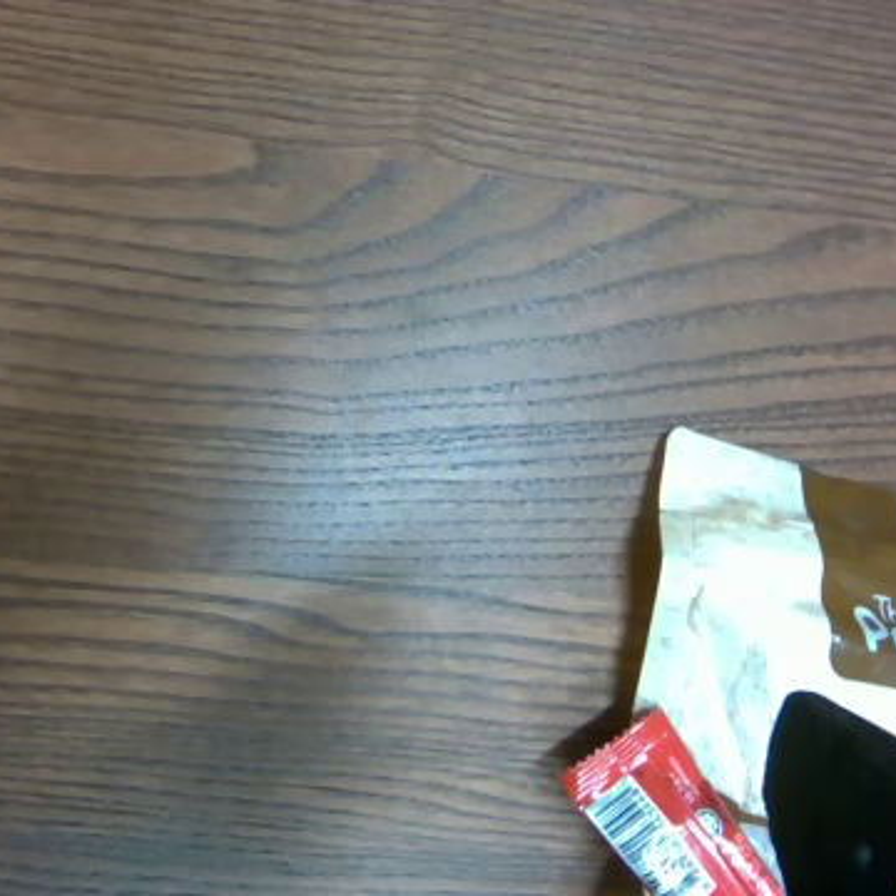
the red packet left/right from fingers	8.2 centimeters right
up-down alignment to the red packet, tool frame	10.2 centimeters down
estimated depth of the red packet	21.1 centimeters
